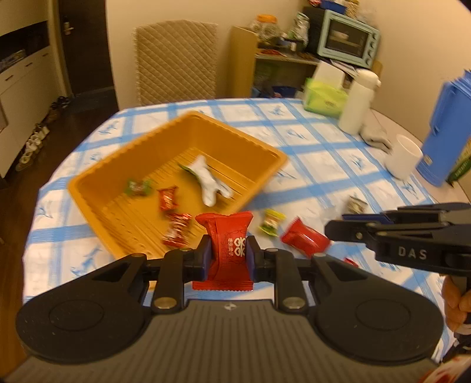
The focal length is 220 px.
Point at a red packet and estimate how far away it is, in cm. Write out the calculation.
Location: (228, 230)
Edges: (222, 214), (222, 290)
Size in the image = 290 - 214 = 76 px
Physical size ≈ 5.5 cm
Distance = focal length × physical size / size in the image = 220 × 5.5 / 76 = 15.9 cm
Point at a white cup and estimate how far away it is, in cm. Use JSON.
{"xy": [406, 154], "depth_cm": 37.5}
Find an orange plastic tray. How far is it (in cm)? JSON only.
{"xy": [128, 225], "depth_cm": 29.5}
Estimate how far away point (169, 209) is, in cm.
30.3
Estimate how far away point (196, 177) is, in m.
0.372
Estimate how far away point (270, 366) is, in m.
0.037
